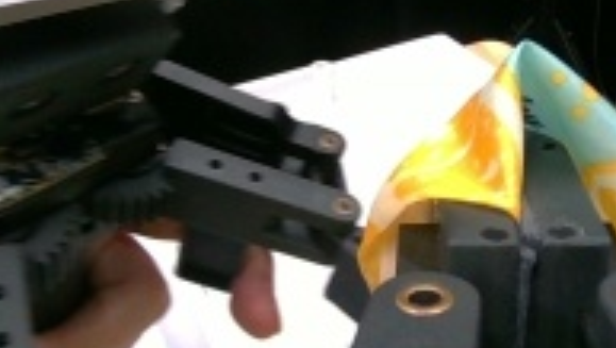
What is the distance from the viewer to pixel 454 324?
64 millimetres

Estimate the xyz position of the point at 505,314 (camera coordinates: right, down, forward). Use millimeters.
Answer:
(22, 16, 76)

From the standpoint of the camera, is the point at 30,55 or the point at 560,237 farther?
the point at 30,55

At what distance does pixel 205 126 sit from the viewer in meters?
0.19

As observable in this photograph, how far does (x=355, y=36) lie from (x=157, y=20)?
136.9 cm

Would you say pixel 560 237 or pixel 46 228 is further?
pixel 46 228

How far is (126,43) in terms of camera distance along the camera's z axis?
14.3cm

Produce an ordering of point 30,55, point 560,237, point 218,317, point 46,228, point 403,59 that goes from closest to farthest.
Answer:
point 560,237
point 30,55
point 46,228
point 218,317
point 403,59

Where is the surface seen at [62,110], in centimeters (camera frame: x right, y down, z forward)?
(-5.0, -1.4, 15.6)

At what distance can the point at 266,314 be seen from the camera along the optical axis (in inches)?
7.68

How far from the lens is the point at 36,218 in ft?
0.52

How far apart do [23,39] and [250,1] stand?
1.24 metres

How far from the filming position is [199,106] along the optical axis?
186mm

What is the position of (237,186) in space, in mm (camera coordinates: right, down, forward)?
(-16, 3, 171)

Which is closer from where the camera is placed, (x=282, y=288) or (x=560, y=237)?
(x=560, y=237)

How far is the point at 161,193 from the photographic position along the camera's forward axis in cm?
17.1

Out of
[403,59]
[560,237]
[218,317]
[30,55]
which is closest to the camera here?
[560,237]

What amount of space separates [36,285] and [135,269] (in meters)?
0.06

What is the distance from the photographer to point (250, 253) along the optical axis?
0.643ft

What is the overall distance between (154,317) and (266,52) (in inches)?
47.85

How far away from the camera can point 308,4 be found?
139.2cm

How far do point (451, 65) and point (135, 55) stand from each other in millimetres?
563
